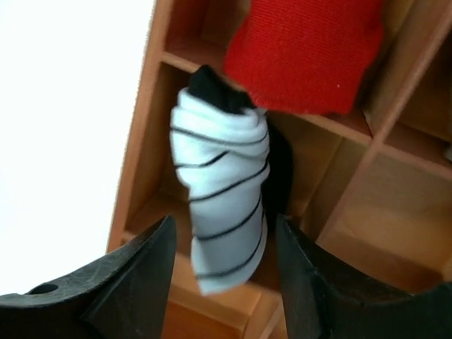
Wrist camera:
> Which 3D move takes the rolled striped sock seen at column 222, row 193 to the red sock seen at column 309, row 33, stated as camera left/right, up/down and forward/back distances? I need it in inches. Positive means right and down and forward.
+1.1, -1.9, -1.5
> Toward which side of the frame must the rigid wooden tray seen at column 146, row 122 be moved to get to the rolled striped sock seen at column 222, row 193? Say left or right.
right
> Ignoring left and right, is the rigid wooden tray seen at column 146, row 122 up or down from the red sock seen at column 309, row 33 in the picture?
down
